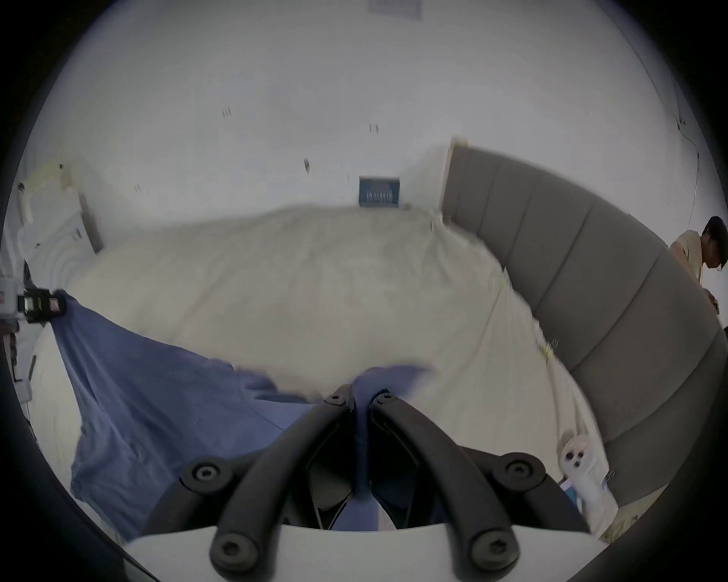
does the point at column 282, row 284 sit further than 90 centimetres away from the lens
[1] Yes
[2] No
[2] No
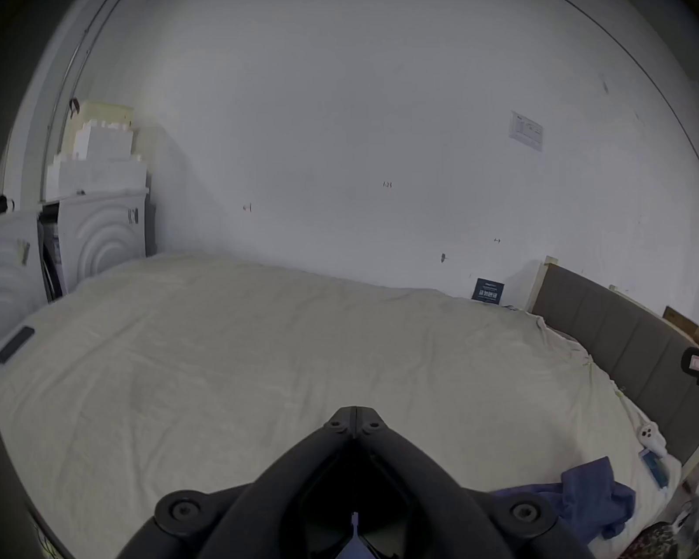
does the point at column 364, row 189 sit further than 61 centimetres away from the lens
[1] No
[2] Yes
[2] Yes
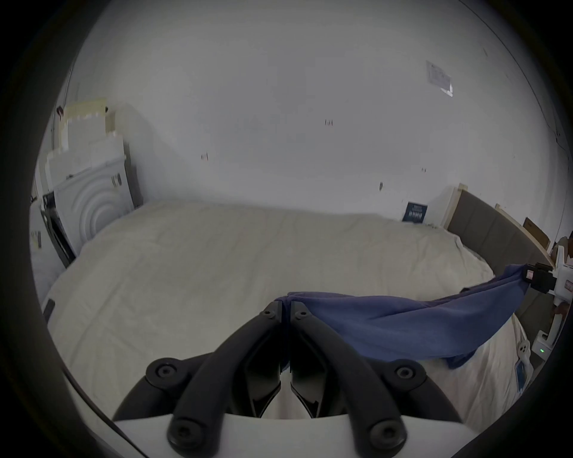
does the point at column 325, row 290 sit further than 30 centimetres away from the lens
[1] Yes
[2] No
[1] Yes
